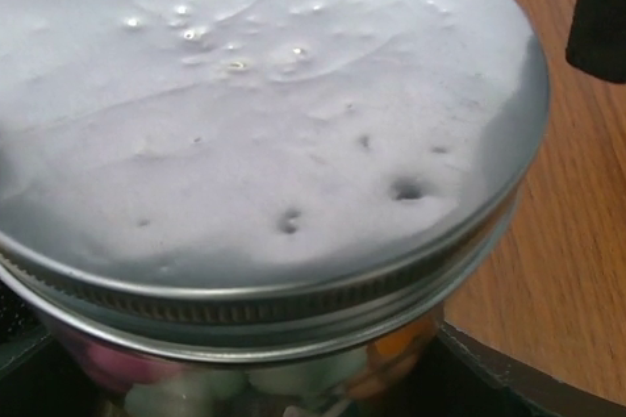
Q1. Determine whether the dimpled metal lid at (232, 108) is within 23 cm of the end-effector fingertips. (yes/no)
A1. yes

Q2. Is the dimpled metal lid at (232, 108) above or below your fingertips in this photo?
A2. above

